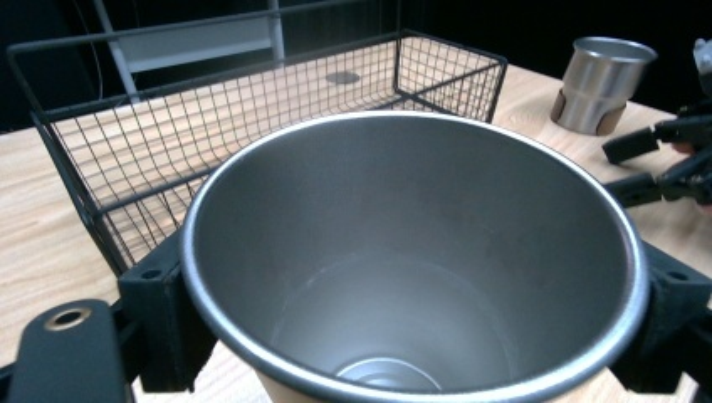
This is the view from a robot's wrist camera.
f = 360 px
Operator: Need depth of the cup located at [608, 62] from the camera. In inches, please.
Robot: approx. 14.1 in
